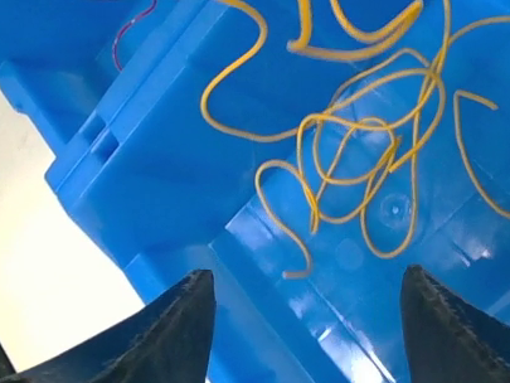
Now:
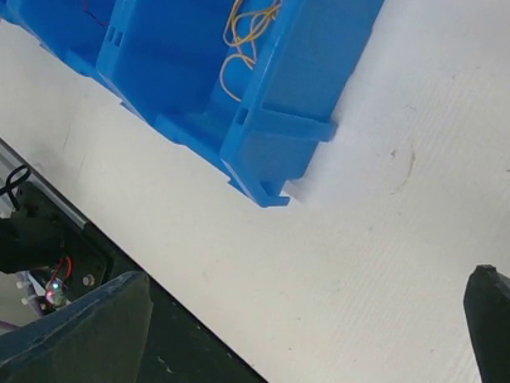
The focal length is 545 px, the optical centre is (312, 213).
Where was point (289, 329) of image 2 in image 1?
out of view
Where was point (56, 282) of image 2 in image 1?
out of view
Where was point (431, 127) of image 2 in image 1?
out of view
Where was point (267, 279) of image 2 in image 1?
out of view
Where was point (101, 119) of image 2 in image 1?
[34, 161]
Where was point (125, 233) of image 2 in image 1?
[27, 350]
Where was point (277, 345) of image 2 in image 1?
out of view
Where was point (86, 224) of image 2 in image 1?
out of view
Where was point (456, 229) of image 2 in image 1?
out of view
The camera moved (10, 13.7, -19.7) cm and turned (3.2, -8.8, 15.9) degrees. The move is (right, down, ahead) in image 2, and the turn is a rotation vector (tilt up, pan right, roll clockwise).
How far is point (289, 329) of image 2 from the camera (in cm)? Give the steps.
Same point in image 1: out of view, so can't triangulate
Depth ≈ 47.3 cm
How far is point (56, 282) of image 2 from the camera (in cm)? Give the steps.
Same point in image 1: out of view, so can't triangulate
Depth ≈ 64.9 cm
